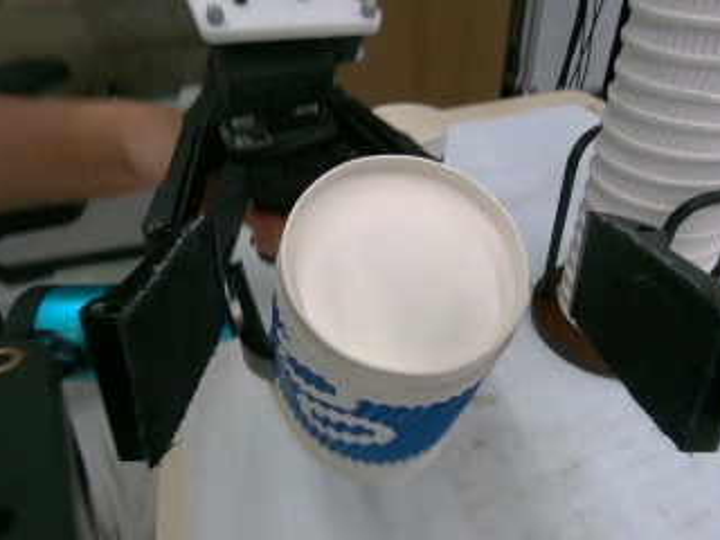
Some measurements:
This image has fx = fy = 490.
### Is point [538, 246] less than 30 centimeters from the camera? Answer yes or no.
No

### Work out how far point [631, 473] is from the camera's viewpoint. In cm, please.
25 centimeters

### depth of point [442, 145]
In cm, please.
38 centimeters

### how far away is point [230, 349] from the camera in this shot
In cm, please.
34 centimeters

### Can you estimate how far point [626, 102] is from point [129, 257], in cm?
152 centimeters

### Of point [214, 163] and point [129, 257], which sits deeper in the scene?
Point [129, 257]

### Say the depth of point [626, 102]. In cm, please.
24 centimeters

